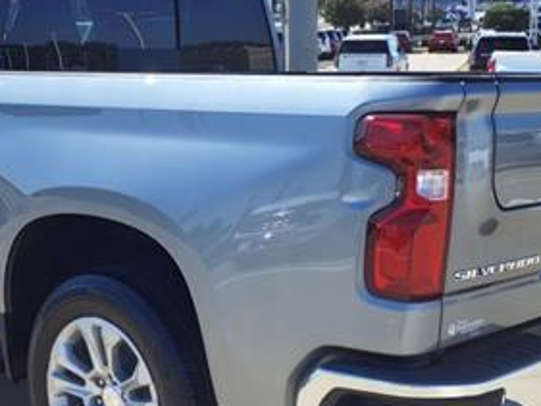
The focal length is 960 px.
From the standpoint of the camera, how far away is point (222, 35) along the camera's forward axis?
472cm

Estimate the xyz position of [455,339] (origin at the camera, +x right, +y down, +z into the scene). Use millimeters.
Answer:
(479, 359, 2560)

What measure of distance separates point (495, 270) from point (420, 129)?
1.59 feet

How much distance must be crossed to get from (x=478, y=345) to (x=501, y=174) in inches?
18.4

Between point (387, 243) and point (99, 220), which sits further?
point (99, 220)

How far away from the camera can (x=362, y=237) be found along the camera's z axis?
96.1 inches

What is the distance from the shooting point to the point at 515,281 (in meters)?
2.71

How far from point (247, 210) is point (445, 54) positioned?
46492 mm

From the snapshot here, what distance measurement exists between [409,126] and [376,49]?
2143 centimetres

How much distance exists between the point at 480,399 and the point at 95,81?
60.1 inches

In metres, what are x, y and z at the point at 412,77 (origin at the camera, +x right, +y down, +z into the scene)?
(0.36, -0.32, 2.54)

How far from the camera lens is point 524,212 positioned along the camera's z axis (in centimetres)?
267

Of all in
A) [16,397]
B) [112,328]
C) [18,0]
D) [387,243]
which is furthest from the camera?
[16,397]

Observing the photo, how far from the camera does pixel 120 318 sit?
3.01 m

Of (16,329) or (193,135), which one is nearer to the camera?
(193,135)

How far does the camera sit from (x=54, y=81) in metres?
3.20

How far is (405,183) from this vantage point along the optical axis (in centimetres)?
242

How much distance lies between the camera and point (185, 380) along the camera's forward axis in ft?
9.51

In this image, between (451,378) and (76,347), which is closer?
(451,378)

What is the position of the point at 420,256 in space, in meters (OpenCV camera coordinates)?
(0.37, 0.14, 2.43)

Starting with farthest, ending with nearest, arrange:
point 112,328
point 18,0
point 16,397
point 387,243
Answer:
1. point 16,397
2. point 18,0
3. point 112,328
4. point 387,243

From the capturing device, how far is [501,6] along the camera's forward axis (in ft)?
220

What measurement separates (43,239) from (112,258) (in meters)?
0.27
